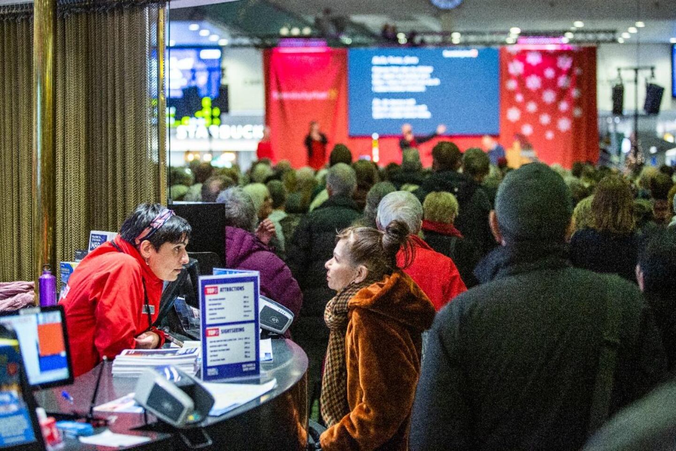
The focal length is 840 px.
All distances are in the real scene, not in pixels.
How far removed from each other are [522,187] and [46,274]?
2.67 m

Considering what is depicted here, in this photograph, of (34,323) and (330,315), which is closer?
(34,323)

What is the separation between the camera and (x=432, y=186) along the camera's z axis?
217 inches

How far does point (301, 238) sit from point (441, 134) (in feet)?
33.9

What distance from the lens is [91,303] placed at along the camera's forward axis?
299cm

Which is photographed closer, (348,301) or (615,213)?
(348,301)

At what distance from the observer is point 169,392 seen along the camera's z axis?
2137mm

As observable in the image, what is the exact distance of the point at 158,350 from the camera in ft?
9.68

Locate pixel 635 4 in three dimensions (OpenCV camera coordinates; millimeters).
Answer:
(5435, -4022, 15344)

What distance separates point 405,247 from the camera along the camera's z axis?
300 centimetres

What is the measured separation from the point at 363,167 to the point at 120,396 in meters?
3.69

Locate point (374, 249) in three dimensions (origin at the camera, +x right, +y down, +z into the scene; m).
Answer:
(0.13, 0.08, 2.93)

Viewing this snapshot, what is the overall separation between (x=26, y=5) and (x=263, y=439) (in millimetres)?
3089

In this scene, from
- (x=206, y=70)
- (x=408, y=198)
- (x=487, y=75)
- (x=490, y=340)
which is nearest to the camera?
(x=490, y=340)

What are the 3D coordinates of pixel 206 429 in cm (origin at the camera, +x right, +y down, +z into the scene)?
(-36, 55, 227)

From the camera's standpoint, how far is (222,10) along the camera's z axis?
1452 cm

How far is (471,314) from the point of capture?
1924 millimetres

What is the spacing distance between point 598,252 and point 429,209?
1032 mm

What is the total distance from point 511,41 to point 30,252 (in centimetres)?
1246

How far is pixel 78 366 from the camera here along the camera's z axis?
302 cm

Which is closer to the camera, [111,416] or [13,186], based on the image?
[111,416]

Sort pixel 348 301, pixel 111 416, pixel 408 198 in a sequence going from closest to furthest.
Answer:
pixel 111 416 < pixel 348 301 < pixel 408 198

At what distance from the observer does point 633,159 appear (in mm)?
13047
